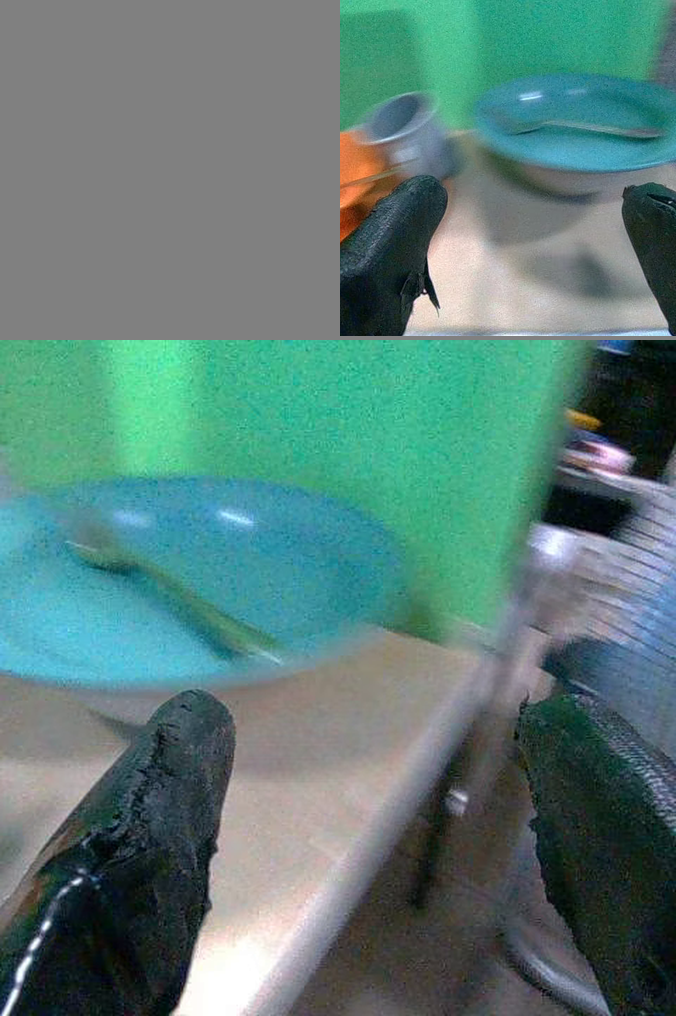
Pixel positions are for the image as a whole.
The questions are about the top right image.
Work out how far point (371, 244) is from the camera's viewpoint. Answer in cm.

6.2cm

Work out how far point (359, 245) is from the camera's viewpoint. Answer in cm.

6.2cm

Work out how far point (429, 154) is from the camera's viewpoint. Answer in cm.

28.2cm

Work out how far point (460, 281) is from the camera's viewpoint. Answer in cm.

22.6cm

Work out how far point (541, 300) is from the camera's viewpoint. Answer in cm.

21.0cm

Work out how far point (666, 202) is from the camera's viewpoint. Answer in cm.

8.0cm

